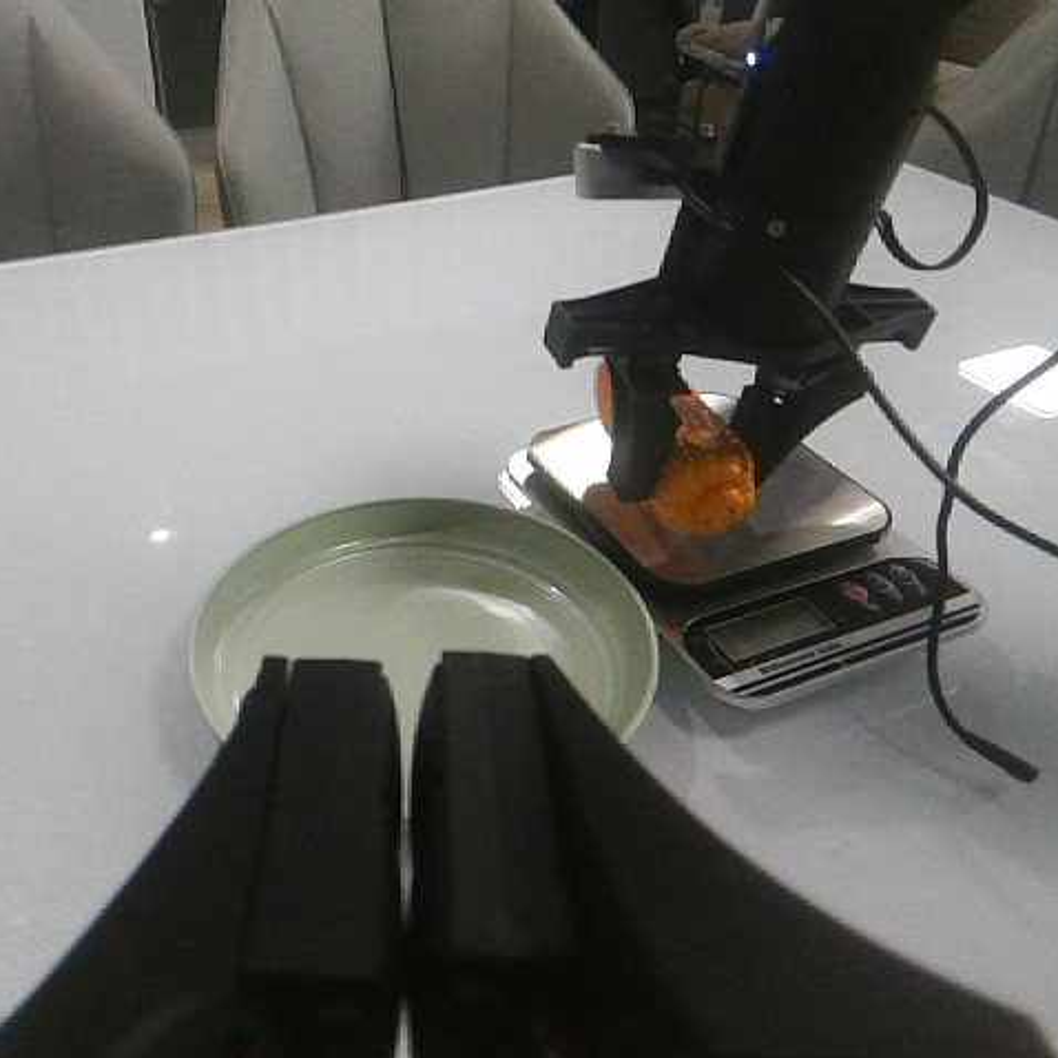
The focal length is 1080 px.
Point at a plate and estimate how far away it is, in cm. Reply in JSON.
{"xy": [403, 581], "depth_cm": 52.2}
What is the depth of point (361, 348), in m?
0.748
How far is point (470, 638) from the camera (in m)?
0.491
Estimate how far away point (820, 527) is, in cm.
50.9
